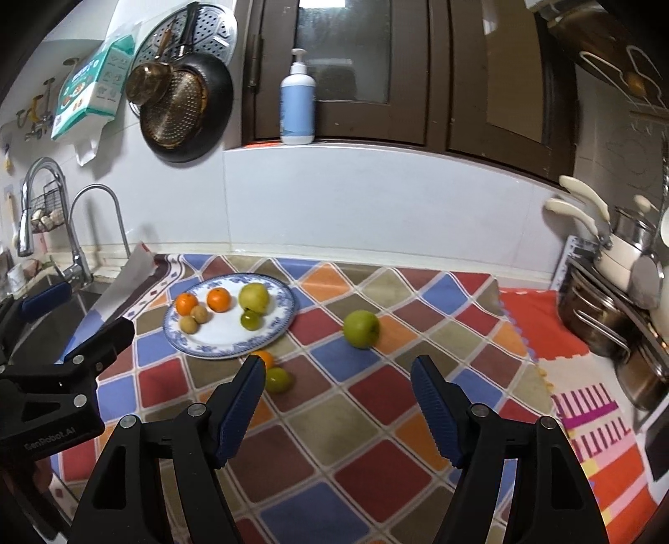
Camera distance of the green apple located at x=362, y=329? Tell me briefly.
About 12.5 inches from the camera.

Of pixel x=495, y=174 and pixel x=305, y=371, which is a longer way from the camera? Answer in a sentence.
Pixel x=495, y=174 is further.

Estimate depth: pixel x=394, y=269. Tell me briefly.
Estimated at 17.7 inches.

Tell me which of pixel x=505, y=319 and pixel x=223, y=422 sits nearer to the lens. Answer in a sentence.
Pixel x=223, y=422 is nearer the lens.

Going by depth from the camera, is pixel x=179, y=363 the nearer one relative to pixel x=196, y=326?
yes

